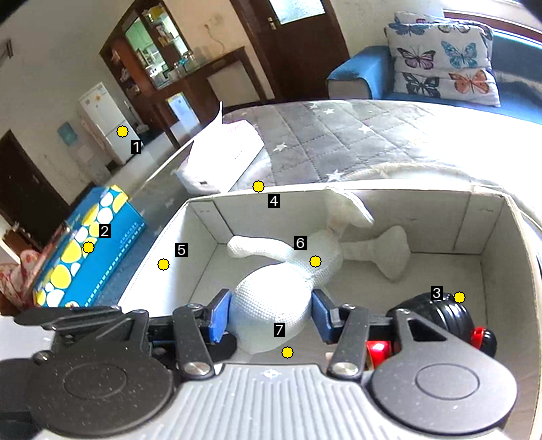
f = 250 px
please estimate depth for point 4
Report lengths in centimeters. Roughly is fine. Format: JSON {"result_cm": 33}
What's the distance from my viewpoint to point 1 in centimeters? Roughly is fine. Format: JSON {"result_cm": 316}
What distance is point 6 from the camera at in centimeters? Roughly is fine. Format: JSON {"result_cm": 15}
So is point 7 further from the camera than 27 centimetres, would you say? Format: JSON {"result": false}
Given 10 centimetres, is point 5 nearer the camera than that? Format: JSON {"result": false}
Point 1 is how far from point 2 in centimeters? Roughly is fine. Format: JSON {"result_cm": 384}
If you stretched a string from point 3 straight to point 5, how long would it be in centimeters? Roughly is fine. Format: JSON {"result_cm": 25}
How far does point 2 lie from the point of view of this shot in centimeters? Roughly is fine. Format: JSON {"result_cm": 29}
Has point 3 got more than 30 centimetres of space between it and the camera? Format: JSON {"result": false}
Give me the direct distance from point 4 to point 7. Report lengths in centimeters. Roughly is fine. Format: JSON {"result_cm": 22}
